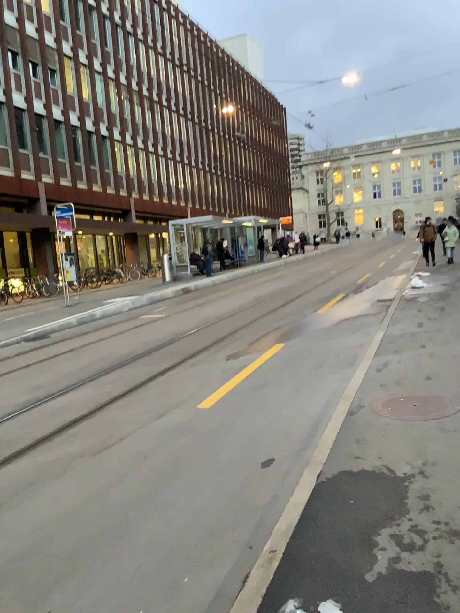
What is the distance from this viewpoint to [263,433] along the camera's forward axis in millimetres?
4457

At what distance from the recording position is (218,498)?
11.2ft

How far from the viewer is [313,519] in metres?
2.88

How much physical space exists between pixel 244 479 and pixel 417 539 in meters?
1.39

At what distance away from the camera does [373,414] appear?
4363mm

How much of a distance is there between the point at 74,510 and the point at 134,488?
1.43 ft

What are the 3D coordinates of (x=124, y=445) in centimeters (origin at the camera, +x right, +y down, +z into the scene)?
(-93, 130, 456)

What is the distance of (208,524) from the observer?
122 inches

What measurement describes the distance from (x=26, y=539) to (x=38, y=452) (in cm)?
144

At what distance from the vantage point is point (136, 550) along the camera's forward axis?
2.92 metres

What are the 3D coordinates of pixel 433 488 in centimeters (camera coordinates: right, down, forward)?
(120, 111, 301)

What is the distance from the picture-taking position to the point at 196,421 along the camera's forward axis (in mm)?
4977

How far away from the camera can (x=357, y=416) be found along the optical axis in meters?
4.36

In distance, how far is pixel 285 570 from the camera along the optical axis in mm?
2467

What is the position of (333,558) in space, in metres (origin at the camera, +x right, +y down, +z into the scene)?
(0.51, 1.25, 2.48)
